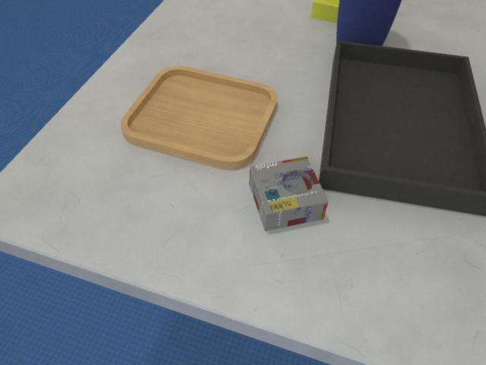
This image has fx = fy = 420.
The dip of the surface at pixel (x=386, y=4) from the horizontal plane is 88 degrees.
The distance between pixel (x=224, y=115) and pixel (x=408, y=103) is 22.9 centimeters.
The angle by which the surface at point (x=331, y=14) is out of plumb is 0 degrees.
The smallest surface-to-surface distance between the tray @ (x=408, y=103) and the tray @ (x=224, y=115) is 6.2 centimeters.
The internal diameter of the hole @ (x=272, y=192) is 0.8 centimeters.
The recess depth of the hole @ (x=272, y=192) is 0.5 centimeters.
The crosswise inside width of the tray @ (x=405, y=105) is 15.9 centimeters.
